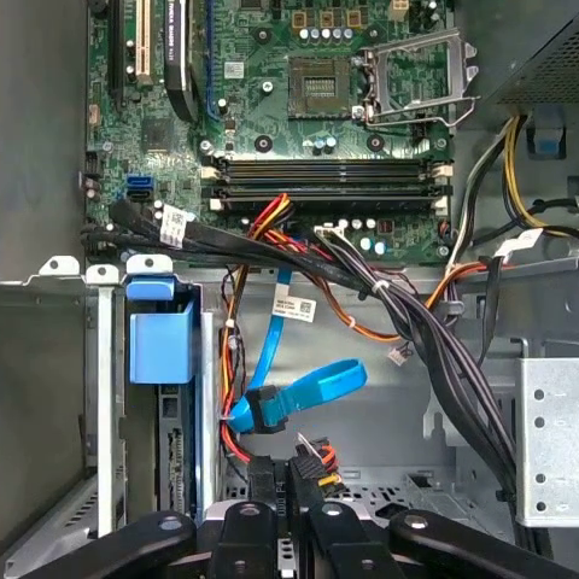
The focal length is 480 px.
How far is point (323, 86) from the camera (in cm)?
32.1
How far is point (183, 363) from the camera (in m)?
0.179
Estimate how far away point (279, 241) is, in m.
0.272
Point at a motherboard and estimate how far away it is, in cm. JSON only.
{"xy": [226, 103], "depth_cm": 31.3}
